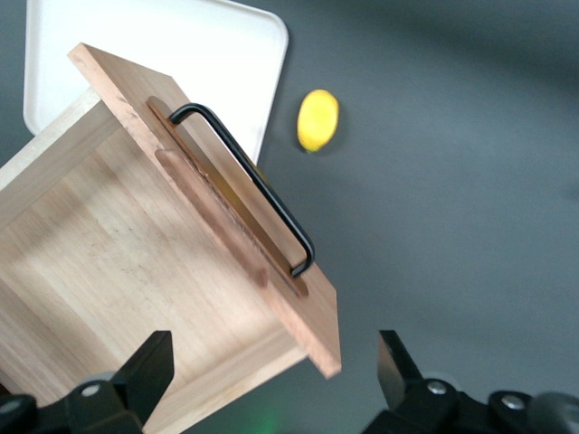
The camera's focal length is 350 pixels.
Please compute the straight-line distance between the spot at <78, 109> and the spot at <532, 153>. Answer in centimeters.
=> 55.7 cm
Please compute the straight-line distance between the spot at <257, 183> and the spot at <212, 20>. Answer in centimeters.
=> 35.6 cm
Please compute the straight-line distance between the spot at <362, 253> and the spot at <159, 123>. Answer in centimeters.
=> 40.6 cm
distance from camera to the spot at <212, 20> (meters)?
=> 0.490 m
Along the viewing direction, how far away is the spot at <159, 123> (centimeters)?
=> 23.5 cm
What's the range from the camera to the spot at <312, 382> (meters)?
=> 0.644 m
